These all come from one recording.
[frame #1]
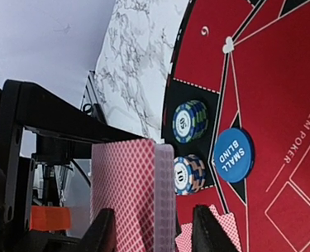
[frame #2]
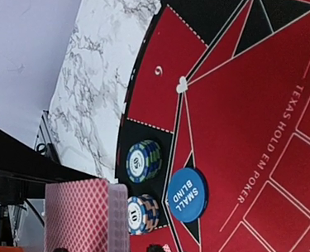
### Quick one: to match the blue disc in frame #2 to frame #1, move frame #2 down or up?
Up.

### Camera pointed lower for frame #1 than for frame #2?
Yes.

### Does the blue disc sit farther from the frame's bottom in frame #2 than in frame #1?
No.

